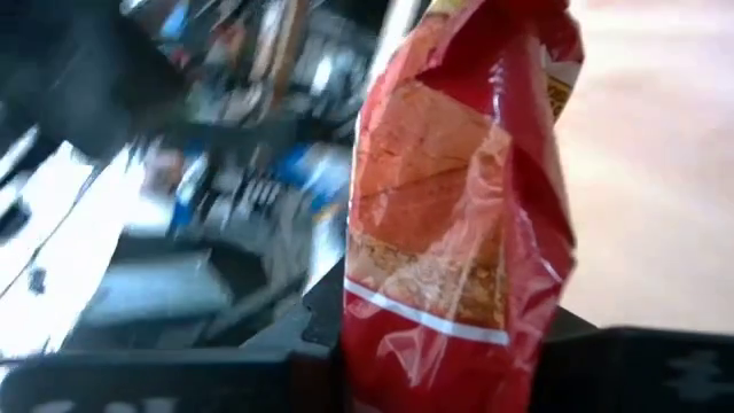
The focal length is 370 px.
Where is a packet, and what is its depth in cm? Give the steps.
Pixel: (460, 246)
Edges: (351, 200), (566, 211)
Apparent span = √((566 - 351)² + (211 - 200)²) = 215 px
Physical span ≈ 3.4 cm
Depth = focal length × physical span / apparent span = 370 × 3.4 / 215 = 5.9 cm
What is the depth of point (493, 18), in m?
0.061
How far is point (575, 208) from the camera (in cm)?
25.5
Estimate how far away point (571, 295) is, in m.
0.248
